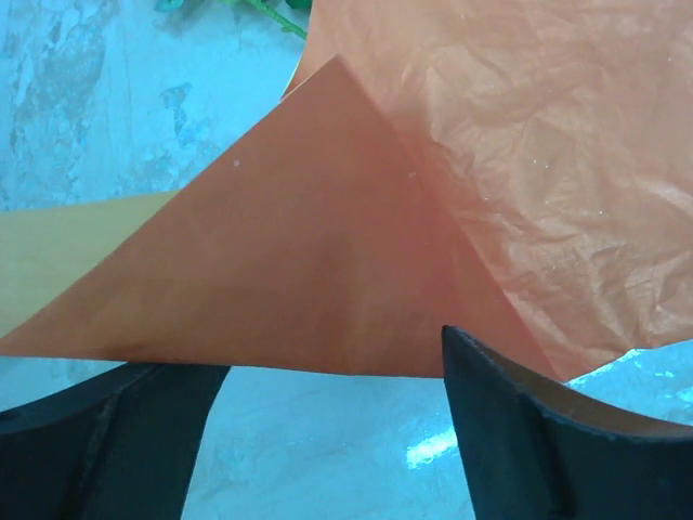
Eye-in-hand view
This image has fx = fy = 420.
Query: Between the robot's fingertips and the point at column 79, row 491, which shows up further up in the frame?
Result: The robot's fingertips are further up in the frame.
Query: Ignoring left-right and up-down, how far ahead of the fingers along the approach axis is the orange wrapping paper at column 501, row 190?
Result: About 11.2 cm along the axis.
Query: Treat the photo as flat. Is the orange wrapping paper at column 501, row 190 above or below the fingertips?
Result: The orange wrapping paper at column 501, row 190 appears above the fingertips in the photo.
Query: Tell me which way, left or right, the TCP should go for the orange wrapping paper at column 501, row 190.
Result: Right, as far as I can tell.
